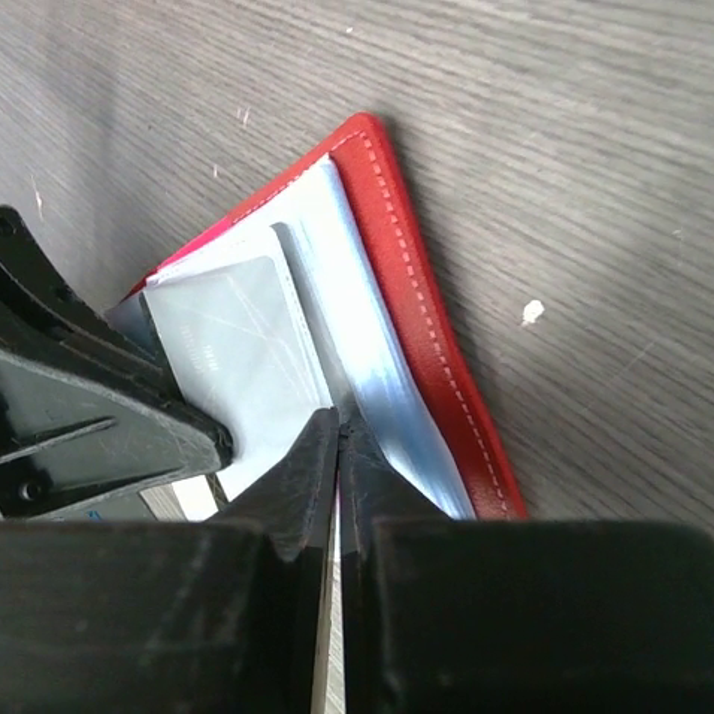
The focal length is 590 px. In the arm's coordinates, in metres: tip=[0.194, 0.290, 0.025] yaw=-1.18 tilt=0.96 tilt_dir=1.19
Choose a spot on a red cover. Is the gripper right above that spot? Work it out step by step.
Red cover: at (357, 147)
Going straight down, the gripper lands at: (369, 414)
Gap right in the picture ~ 0.002 m
Gap up in the picture ~ 0.067 m
Picture right, in the arm's axes = (cos(yaw), sin(yaw)) = (cos(-1.18), sin(-1.18)) = (0.381, -0.925)
Picture up, in the arm's axes = (-sin(yaw), cos(yaw)) = (0.925, 0.381)
Move = gap right * picture right + gap up * picture up = 0.002 * (0.381, -0.925) + 0.067 * (0.925, 0.381) = (0.063, 0.024) m
Target = tip + move = (0.194, 0.290) + (0.063, 0.024) = (0.257, 0.314) m
Distance to move = sqrt(0.063**2 + 0.024**2) = 0.067 m
Lined up (within 0.02 m)? 0.067 >= 0.02, so no
